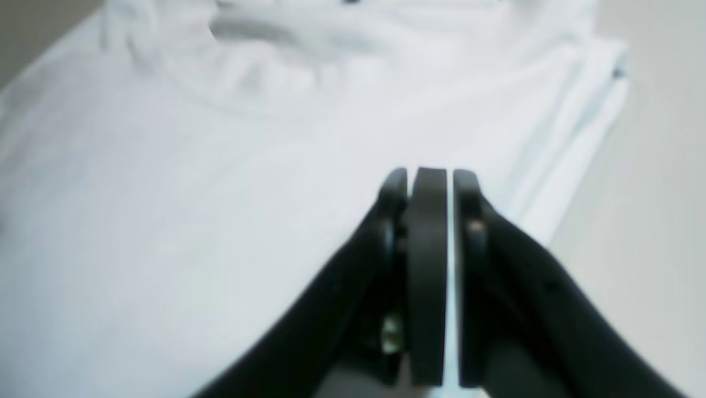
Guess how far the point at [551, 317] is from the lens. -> Approx. 0.068 m.
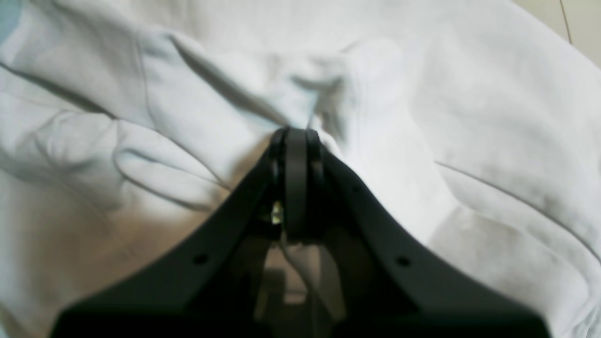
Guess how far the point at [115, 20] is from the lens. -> Approx. 0.110 m.
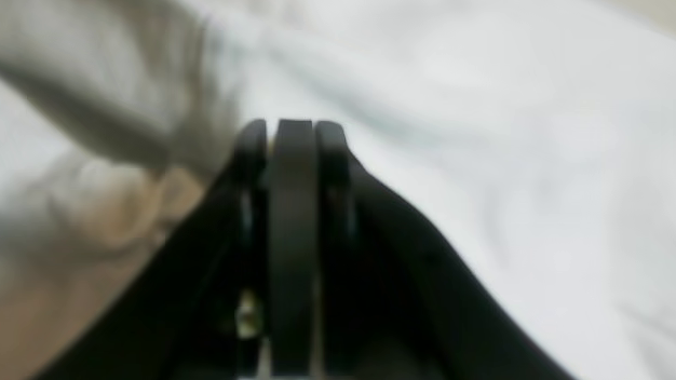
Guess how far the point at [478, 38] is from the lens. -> Approx. 0.204 m.
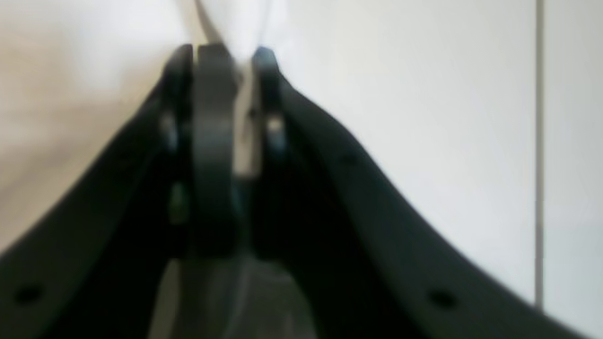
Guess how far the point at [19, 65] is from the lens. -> Approx. 0.113 m.
